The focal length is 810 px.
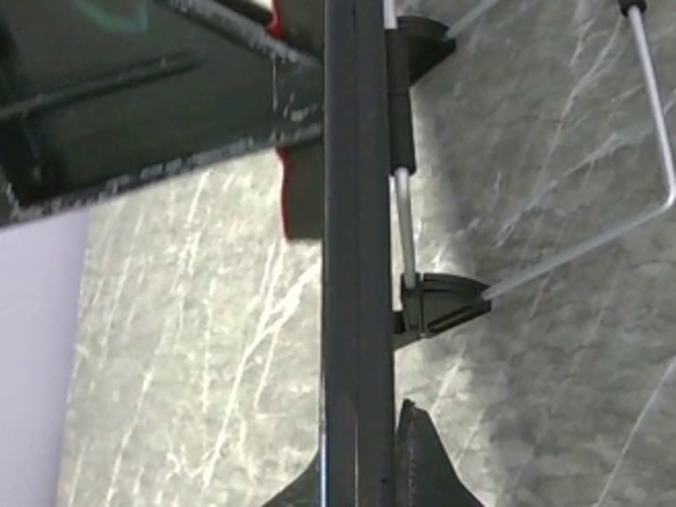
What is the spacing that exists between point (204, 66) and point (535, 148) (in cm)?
22.1

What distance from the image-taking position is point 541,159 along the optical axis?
1.213 ft

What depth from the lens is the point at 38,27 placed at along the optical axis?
186mm

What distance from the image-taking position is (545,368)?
0.35 m

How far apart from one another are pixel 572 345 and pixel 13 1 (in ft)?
0.81

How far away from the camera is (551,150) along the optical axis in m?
0.37

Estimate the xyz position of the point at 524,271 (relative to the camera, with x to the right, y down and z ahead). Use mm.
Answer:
(86, 9, 365)

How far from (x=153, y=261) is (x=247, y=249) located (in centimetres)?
15.7

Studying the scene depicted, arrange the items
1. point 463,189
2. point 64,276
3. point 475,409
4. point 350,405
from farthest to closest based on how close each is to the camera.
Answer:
point 64,276, point 463,189, point 475,409, point 350,405

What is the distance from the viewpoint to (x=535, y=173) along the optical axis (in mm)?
372

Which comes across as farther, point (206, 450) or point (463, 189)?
point (206, 450)

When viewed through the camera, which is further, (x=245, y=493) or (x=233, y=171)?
(x=233, y=171)

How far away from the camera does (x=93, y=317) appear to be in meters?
0.80

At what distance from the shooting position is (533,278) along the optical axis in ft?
1.19

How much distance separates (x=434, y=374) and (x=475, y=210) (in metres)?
0.09

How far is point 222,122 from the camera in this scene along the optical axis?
0.634 ft

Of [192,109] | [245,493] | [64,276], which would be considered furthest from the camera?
[64,276]

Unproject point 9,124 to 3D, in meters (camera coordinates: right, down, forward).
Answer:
(-0.071, -0.028, 0.187)

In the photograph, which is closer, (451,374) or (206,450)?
(451,374)

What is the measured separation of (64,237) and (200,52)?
0.71 metres

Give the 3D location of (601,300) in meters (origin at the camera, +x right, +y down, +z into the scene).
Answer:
(0.111, 0.020, 0.332)

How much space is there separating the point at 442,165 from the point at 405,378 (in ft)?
0.37

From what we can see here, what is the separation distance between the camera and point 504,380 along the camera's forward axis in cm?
36.8
